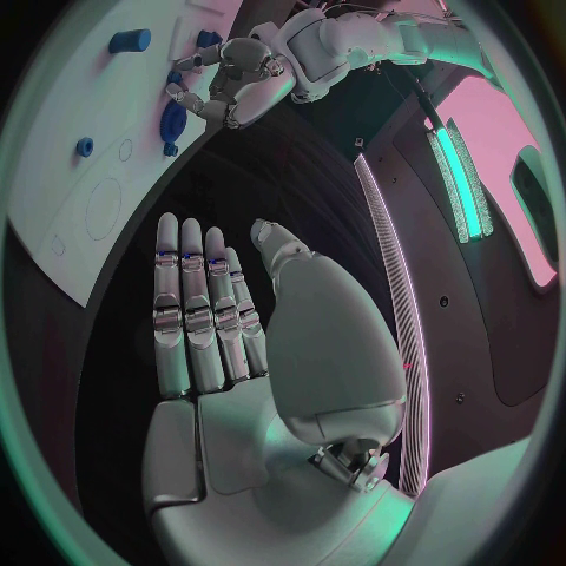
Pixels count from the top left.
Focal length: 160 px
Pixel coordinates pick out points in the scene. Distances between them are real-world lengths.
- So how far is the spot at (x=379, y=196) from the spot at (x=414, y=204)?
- 0.69 m.
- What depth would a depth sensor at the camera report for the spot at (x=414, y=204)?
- 1.43 m.
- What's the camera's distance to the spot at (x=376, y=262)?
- 1.60 m.
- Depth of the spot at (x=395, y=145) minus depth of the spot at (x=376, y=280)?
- 0.31 m.
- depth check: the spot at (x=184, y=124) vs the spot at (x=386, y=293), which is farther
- The spot at (x=386, y=293).
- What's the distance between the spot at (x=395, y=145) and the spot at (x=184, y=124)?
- 3.00 m.
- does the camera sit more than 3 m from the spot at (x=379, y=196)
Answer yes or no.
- No.
